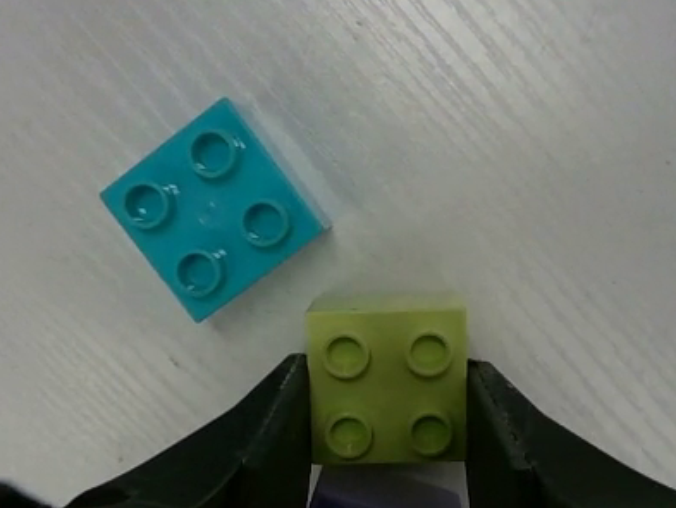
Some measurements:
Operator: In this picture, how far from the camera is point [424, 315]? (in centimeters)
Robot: 13.1 cm
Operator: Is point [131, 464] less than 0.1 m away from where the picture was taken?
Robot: no
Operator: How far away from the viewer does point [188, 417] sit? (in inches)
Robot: 6.0 in
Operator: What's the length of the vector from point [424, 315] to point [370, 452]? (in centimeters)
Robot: 2.9 cm
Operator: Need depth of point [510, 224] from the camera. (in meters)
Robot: 0.143 m
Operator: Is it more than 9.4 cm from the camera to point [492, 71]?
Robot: yes
